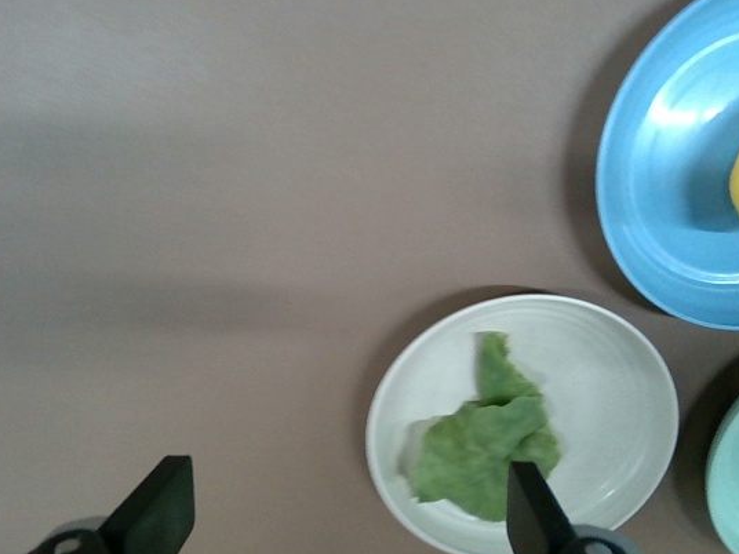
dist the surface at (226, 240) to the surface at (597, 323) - 232 millimetres
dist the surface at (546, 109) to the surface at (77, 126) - 267 millimetres
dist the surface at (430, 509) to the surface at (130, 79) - 332 millimetres
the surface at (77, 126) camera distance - 309 millimetres
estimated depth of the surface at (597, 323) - 323 millimetres
